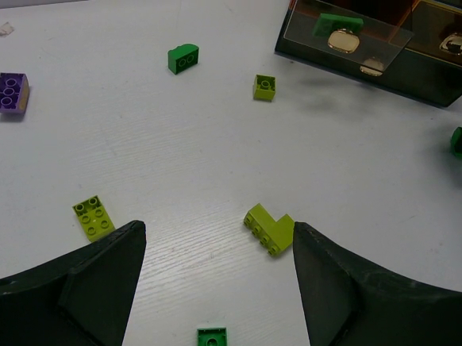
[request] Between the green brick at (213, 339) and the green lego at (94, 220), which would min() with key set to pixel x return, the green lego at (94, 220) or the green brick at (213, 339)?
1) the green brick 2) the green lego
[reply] 2)
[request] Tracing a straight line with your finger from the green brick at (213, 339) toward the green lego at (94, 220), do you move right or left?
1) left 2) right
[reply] 1)
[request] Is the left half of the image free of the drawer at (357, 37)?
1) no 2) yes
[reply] 2)
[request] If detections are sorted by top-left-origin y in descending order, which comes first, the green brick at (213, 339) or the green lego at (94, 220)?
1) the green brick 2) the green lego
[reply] 1)
